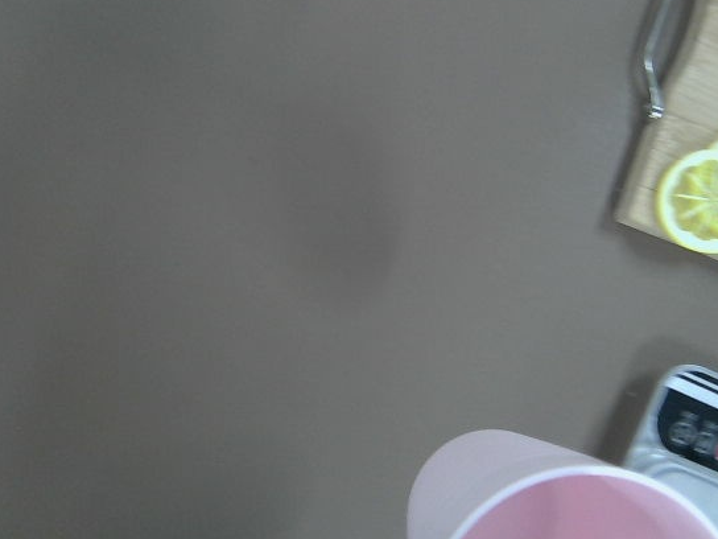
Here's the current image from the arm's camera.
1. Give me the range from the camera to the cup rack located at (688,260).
I'd need a view that shows the cup rack, and this one doesn't.
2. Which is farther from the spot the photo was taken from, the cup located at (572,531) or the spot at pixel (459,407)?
the spot at pixel (459,407)
